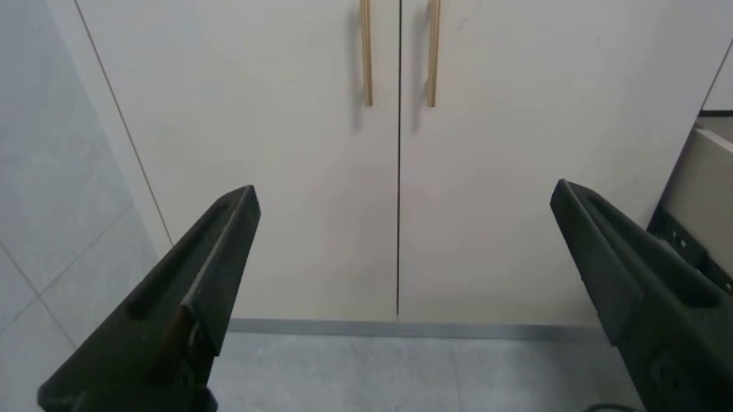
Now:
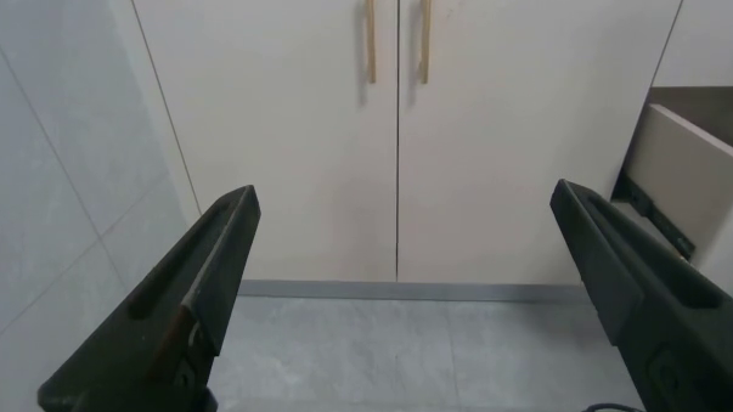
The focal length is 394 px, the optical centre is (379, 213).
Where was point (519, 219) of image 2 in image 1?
[538, 257]
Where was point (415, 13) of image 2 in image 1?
[420, 23]
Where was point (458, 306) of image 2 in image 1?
[466, 346]
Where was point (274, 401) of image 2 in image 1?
out of view
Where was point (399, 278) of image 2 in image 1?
[400, 317]
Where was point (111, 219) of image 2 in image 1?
[55, 270]
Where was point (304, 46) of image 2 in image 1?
[287, 62]
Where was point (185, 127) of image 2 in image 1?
[151, 154]
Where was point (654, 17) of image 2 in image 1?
[713, 28]
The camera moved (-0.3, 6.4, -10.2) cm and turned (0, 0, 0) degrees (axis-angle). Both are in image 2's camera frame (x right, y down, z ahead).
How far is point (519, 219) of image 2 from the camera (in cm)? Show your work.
Match in image 1: (538, 257)
Lens distortion: small
With the camera's turn undone = (538, 257) rotated by (0, 0, 0) degrees = (538, 257)
Shift in y = 257 − 219 = 38 px
Pixels from centre = 257 − 213 = 44 px
Depth = (focal length × move down − pixels from centre × move ahead) / shift = (394 × 6.4 − 44 × (-10.2)) / 38 = (2521.6 − (-448.8)) / 38 = 2970.4 / 38 = 78.2 cm
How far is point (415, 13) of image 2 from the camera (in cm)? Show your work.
Match in image 1: (420, 23)
Lens distortion: small
With the camera's turn undone = (420, 23) rotated by (0, 0, 0) degrees = (420, 23)
Shift in y = 23 − 13 = 10 px
Pixels from centre = 23 − 213 = -190 px
Depth = (focal length × move down − pixels from centre × move ahead) / shift = (394 × 6.4 − (-190) × (-10.2)) / 10 = (2521.6 − 1938) / 10 = 583.6 / 10 = 58.4 cm
